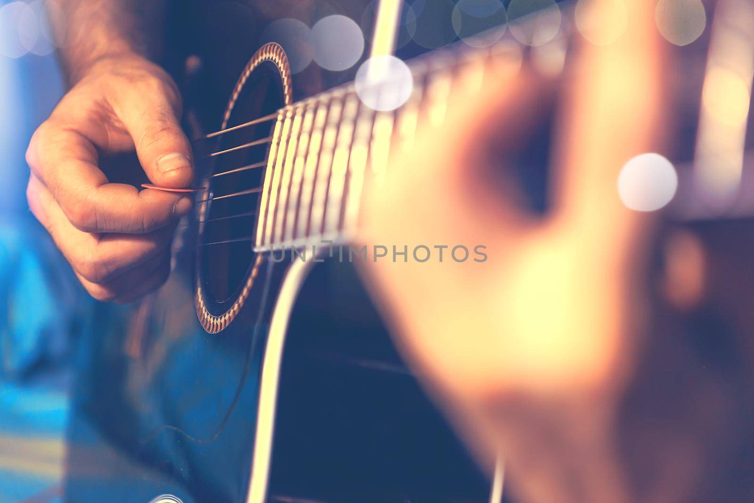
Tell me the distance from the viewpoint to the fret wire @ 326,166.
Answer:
21.9 cm.
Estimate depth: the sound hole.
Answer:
28.0 cm.
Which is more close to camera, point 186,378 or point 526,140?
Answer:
Point 526,140.
